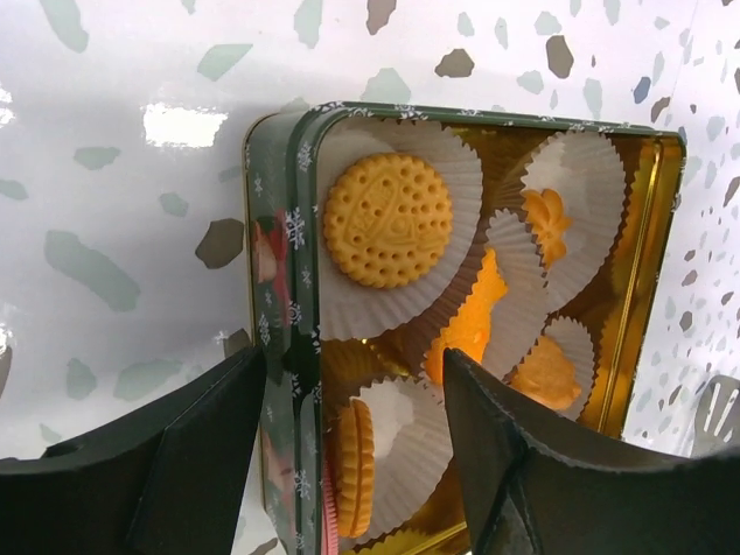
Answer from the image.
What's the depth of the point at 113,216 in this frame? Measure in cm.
13.8
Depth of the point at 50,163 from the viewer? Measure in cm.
12.7
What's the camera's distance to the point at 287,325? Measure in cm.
13.1
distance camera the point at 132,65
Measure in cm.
13.0
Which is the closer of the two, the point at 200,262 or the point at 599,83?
point at 200,262
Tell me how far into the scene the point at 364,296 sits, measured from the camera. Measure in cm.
16.4
